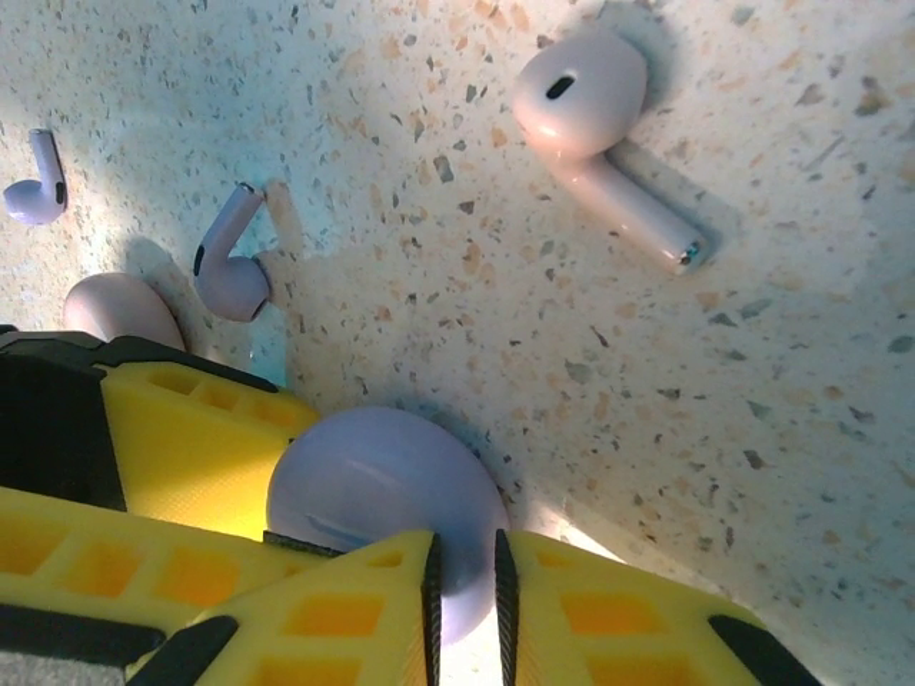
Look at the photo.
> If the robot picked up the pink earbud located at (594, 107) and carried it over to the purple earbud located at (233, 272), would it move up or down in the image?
Down
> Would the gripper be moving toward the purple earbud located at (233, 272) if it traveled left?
Yes
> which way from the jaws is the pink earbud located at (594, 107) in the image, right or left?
Right
